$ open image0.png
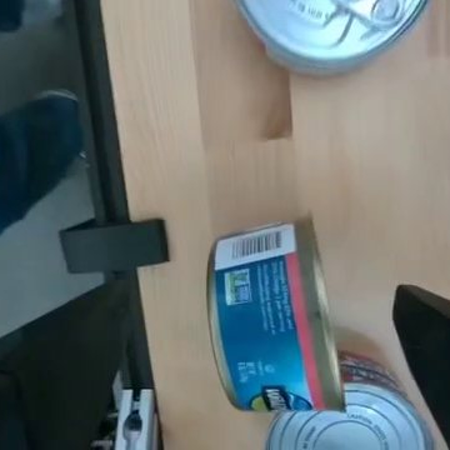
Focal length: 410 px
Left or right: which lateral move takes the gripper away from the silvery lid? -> left
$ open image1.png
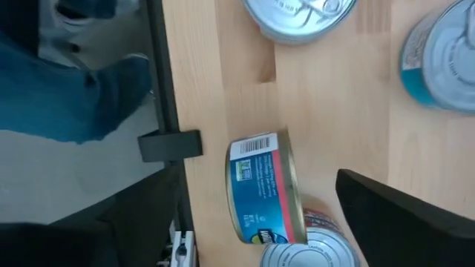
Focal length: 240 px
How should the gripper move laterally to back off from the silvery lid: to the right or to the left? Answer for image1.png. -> left
